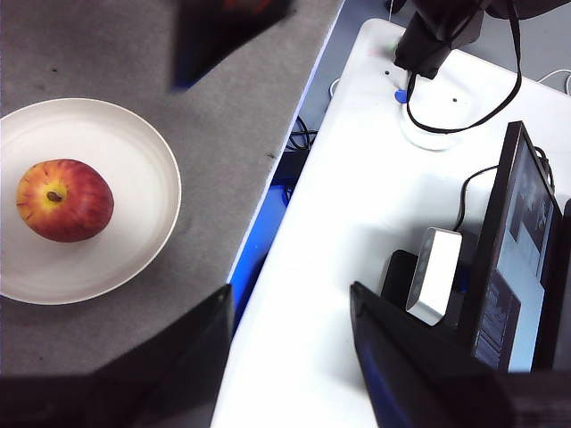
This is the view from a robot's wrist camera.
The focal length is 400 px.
If you stood opposite the camera facing the lens, which side is the apple on, right or left?
Right.
If you covered the right half of this photo with your hand, would most of the apple still be visible?
Yes.
Which way, right or left, should the robot turn its wrist to bring the plate at x=95, y=133 to the middle of the picture?
Left.
